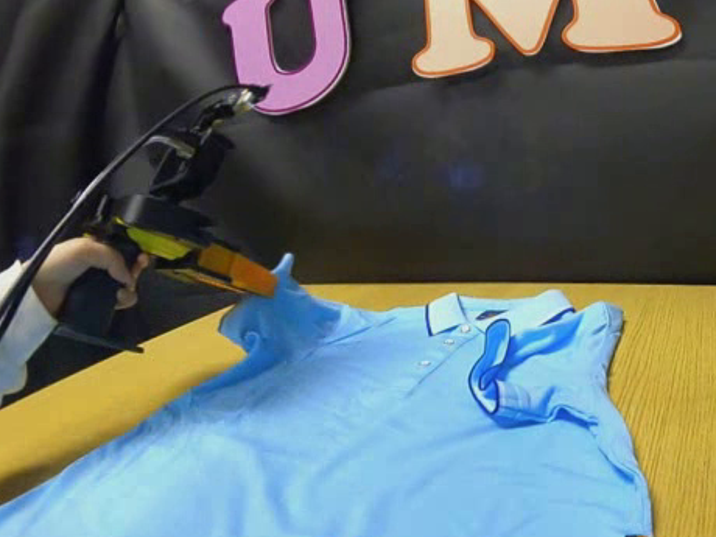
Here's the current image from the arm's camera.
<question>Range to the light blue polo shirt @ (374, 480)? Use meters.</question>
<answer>Somewhere near 0.280 meters.</answer>
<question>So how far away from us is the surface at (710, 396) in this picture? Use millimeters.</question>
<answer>Roughly 276 millimeters from the viewpoint.</answer>
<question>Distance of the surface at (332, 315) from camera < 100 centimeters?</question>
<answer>yes</answer>
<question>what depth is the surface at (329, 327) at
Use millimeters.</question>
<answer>Roughly 570 millimeters.</answer>
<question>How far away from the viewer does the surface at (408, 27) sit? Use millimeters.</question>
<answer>I'd estimate 660 millimeters.</answer>
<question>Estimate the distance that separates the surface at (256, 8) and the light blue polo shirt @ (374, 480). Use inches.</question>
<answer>It's about 33.9 inches.</answer>
